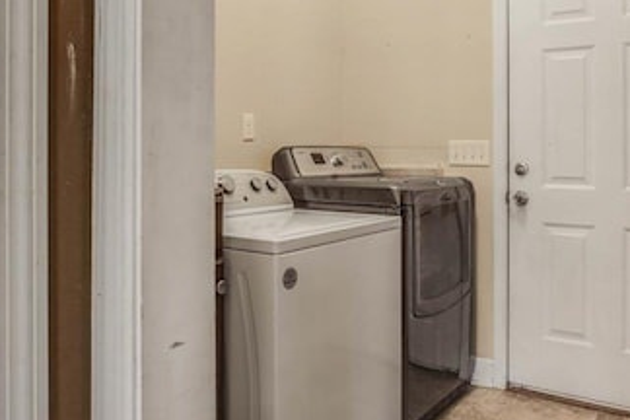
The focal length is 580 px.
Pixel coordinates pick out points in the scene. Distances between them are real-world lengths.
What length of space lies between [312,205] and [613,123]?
1269mm

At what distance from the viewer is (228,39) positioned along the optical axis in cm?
232

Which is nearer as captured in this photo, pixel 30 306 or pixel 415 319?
pixel 30 306

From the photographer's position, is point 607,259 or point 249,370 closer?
point 249,370

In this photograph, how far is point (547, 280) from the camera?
245cm

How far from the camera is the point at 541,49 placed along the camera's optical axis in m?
2.35

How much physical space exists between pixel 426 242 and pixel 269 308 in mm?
851

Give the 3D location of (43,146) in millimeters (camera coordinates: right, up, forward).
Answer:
(-302, 75, 687)

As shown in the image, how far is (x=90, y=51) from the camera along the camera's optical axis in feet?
2.33

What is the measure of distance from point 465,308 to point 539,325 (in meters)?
0.33

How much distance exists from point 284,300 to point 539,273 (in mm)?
1404

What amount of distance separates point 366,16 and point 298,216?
1314 millimetres

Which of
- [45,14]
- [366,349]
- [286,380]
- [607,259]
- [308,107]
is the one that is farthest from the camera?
[308,107]

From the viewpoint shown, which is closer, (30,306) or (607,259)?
(30,306)

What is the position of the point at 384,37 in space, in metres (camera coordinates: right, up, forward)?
(0.35, 0.86, 2.79)

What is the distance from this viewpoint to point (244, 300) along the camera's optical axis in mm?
1564

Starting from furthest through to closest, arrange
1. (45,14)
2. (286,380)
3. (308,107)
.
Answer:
(308,107) > (286,380) > (45,14)

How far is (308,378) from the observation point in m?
1.63

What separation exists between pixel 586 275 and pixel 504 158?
60 centimetres

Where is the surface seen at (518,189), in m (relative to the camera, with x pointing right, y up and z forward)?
(0.90, 0.09, 2.48)

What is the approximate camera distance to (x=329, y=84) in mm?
2886

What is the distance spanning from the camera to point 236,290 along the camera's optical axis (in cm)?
158

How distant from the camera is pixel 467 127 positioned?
2.57 meters
